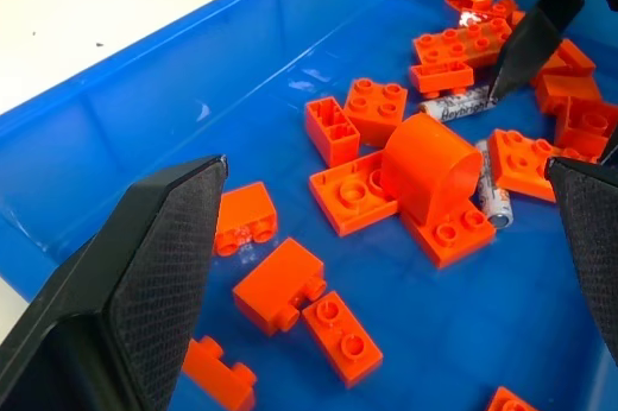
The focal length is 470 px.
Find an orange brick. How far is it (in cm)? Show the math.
Position in the image: (353, 354)
Edges: (316, 302), (368, 375)
Span in pixels = sqrt((368 - 316)^2 + (375 - 302)^2) = 90 px
Real span ≈ 3.0 cm
Depth = focal length * real span / span in pixels = 470 * 3.0 / 90 = 15.7 cm
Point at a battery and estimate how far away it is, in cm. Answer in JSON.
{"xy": [493, 198], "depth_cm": 21.0}
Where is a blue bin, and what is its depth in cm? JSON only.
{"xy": [221, 81], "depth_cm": 24.3}
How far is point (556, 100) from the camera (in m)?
0.260
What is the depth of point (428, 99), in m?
0.270
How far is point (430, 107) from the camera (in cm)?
24.9
